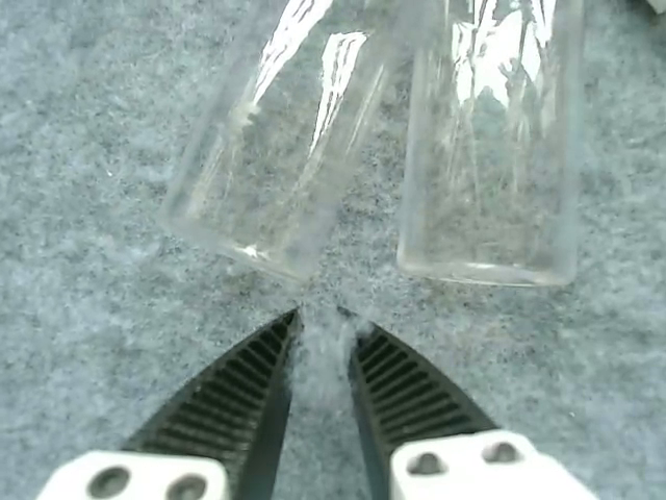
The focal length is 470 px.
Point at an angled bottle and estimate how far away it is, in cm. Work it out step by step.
Location: (260, 157)
Edge pixels: (215, 90), (358, 147)
Size in pixels = √((358 - 215)² + (147 - 90)²) = 154 px
Physical size ≈ 4.8 cm
Distance from the camera = focal length × physical size / size in pixels = 470 × 4.8 / 154 = 14.6 cm
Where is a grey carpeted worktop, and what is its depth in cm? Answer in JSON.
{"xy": [93, 260], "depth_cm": 14.5}
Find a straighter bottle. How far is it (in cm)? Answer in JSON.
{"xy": [495, 157], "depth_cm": 13.6}
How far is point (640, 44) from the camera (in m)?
0.136
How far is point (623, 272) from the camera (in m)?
0.130
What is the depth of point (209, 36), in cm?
14.8
